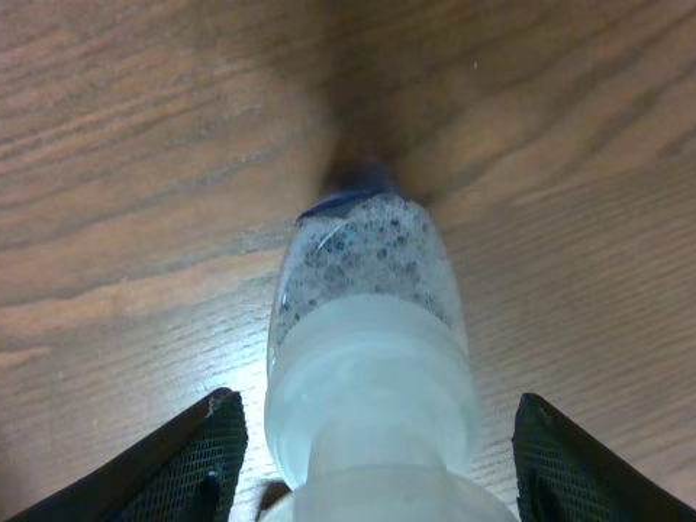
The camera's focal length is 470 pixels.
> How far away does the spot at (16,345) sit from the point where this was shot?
21.6cm
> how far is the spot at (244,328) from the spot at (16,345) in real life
10.1cm
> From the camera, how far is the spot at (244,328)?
21.4cm
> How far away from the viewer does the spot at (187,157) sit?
19.6cm
